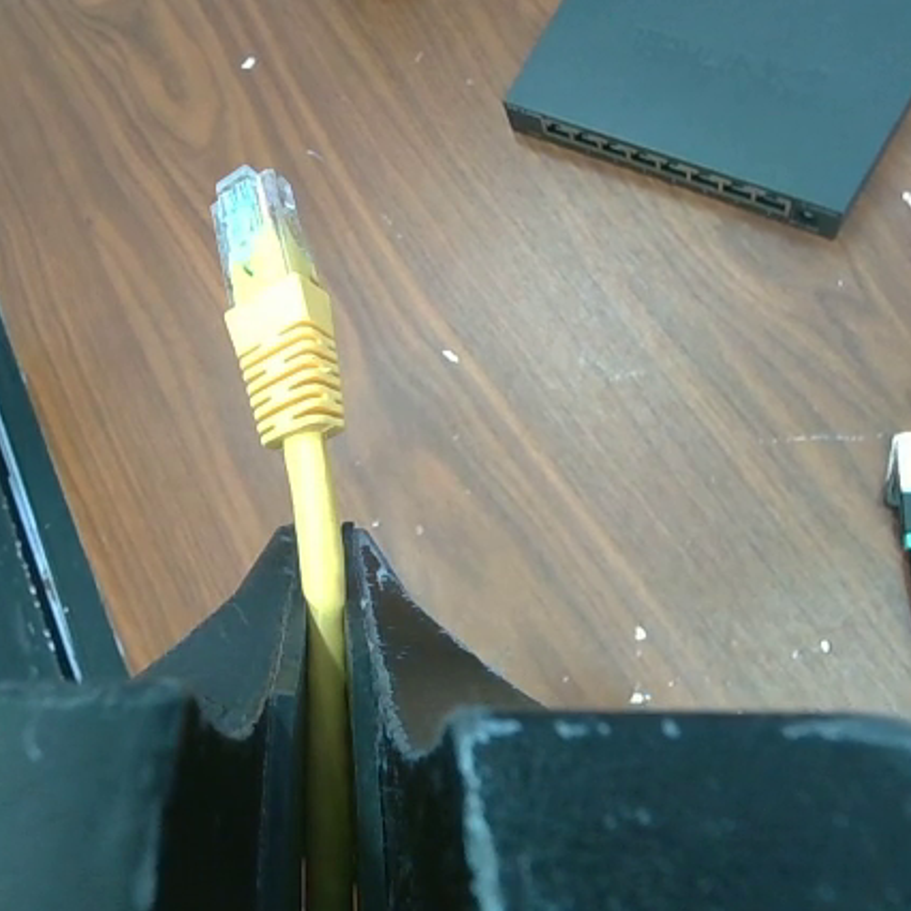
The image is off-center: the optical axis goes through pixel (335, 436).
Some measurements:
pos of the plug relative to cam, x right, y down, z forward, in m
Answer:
(-0.013, -0.034, 0.125)
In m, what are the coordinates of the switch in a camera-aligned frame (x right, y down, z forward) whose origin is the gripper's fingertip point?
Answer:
(0.176, -0.177, 0.212)
